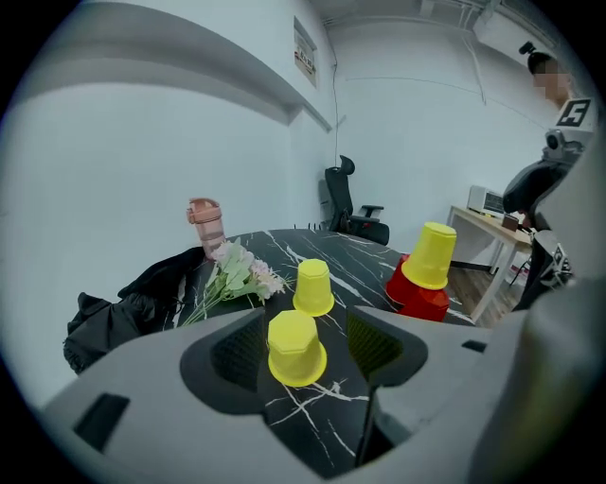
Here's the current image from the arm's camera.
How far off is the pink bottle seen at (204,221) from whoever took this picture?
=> 34.0 cm
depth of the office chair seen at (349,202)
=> 148.7 cm
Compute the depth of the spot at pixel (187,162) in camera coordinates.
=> 37.5 cm
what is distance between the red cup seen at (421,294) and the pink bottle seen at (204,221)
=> 47.9 cm
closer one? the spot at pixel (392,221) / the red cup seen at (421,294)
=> The red cup seen at (421,294)
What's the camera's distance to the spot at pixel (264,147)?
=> 71.6 cm
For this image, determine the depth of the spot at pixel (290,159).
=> 96.3 cm
